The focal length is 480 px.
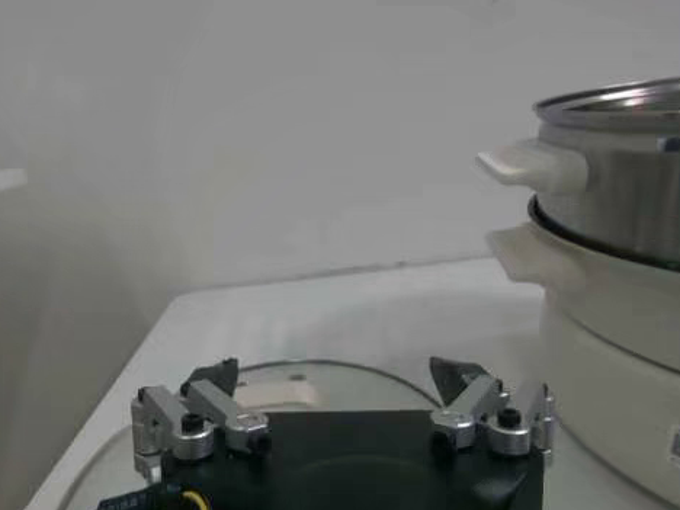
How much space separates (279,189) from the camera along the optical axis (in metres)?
0.635

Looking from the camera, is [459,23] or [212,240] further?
[212,240]

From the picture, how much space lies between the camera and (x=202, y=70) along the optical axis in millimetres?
580

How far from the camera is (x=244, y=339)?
523mm

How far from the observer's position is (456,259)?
680 mm

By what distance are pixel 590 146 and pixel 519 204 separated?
1.372 feet

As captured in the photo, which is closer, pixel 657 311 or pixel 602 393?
pixel 657 311

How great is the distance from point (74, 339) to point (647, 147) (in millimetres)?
735

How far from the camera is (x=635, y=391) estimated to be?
265 mm

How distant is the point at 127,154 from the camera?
0.608 metres

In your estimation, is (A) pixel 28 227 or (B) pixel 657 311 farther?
(A) pixel 28 227

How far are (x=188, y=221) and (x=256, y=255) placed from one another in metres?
0.104

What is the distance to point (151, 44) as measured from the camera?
1.860 feet

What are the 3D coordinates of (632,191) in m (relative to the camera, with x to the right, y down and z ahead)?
(0.141, -0.031, 0.238)

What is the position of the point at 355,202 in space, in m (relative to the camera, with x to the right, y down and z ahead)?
(0.019, -0.070, 0.647)

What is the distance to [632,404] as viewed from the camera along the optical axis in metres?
0.268

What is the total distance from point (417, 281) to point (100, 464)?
414 mm
